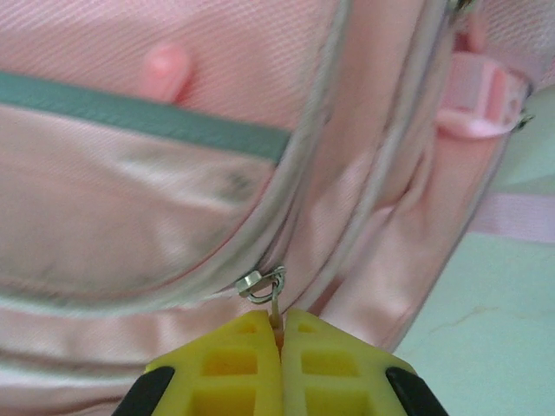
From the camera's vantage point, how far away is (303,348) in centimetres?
7.1

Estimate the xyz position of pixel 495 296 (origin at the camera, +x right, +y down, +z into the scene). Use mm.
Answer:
(118, 48, 180)

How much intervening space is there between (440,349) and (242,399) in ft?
0.524

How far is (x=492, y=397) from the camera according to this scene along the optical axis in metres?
0.175

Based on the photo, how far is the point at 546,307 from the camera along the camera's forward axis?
0.584 ft

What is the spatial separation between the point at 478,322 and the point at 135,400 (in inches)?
7.27

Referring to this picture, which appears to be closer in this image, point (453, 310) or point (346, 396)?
point (346, 396)

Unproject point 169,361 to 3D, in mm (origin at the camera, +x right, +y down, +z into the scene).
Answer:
(-21, 30, 66)

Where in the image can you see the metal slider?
[257,282]

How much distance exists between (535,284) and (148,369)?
0.654 ft

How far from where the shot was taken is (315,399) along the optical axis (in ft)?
0.193

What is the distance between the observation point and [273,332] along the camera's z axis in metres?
0.079

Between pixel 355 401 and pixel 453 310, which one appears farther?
pixel 453 310

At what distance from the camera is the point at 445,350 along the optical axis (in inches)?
7.11

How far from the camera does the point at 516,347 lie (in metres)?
0.177

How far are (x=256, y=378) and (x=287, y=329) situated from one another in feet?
0.066

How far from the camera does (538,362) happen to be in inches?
6.90
